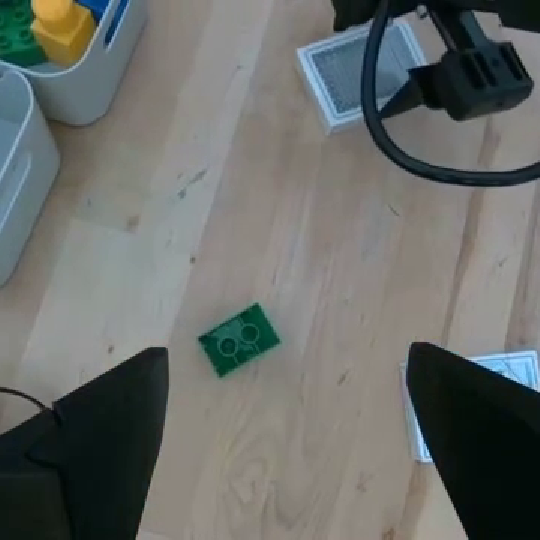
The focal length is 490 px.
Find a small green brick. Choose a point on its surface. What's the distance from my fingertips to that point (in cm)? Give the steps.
Where the fingertips would meet: pixel (286, 359), depth: about 11.0 cm
Small green brick: pixel (237, 341), depth: about 32.4 cm
Ahead = object depth - fingertip depth = 32.4 - 11.0 = 21.4 cm
Right of the fingertips: about -1.2 cm
Down from the fingertips: about 2.5 cm
Total distance = sqrt(ahead^2 + right^2 + down^2) = sqrt(21.4^2 + (-1.2)^2 + 2.5^2) = 21.6 cm
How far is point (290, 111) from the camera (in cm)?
37.2
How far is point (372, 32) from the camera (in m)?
0.256
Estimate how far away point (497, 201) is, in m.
0.368
